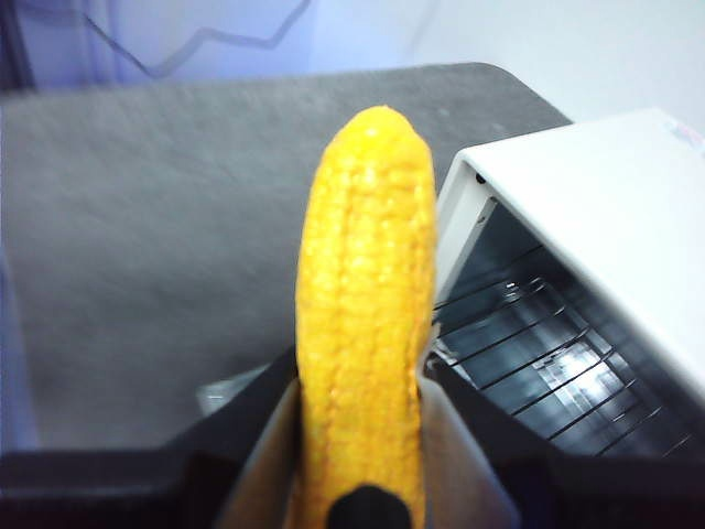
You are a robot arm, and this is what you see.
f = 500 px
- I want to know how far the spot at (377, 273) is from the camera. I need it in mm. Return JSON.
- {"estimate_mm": 105}
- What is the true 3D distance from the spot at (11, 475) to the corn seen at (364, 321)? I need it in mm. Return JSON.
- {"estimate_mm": 65}
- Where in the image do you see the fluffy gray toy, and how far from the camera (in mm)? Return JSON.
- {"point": null, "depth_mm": null}
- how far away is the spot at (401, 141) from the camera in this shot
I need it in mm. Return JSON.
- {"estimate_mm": 109}
